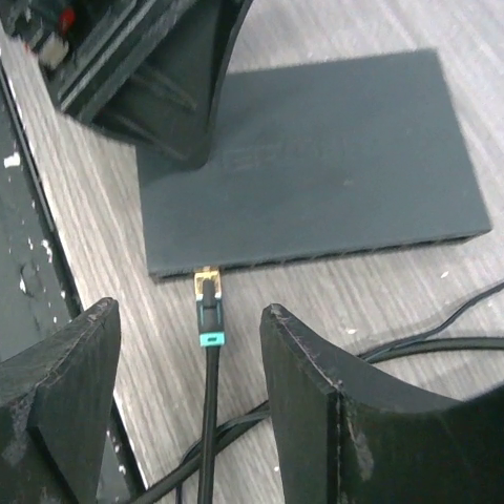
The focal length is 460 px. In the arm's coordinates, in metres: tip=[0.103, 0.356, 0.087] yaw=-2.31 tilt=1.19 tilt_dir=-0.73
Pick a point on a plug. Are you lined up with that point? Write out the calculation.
Plug: at (211, 309)
Spot straight below the gripper: (196, 342)
Error right in the picture ≈ 0.008 m
Error up in the picture ≈ 0.012 m
Picture right, in the arm's axes = (cos(yaw), sin(yaw)) = (cos(-2.31), sin(-2.31)) = (-0.674, -0.739)
Picture up, in the arm's axes = (-sin(yaw), cos(yaw)) = (0.739, -0.674)
Move = error right · picture right + error up · picture up = 0.008 · (-0.674, -0.739) + 0.012 · (0.739, -0.674) = (0.003, -0.014) m
Target = tip + move = (0.103, 0.356) + (0.003, -0.014) = (0.106, 0.342) m
Length of the move = √(0.003² + (-0.014)²) = 0.014 m
Lined up (within 0.02 m)? 0.014 < 0.02, so yes
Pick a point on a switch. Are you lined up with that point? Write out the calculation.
Switch: at (314, 158)
Spot straight below the gripper: (196, 342)
Error right in the picture ≈ 0.058 m
Error up in the picture ≈ 0.082 m
Picture right, in the arm's axes = (cos(yaw), sin(yaw)) = (cos(-2.31), sin(-2.31)) = (-0.674, -0.739)
Picture up, in the arm's axes = (-sin(yaw), cos(yaw)) = (0.739, -0.674)
Move = error right · picture right + error up · picture up = 0.058 · (-0.674, -0.739) + 0.082 · (0.739, -0.674) = (0.022, -0.098) m
Target = tip + move = (0.103, 0.356) + (0.022, -0.098) = (0.125, 0.258) m
Length of the move = √(0.022² + (-0.098)²) = 0.100 m
Lined up (within 0.02 m)? 0.100 ≥ 0.02, so no
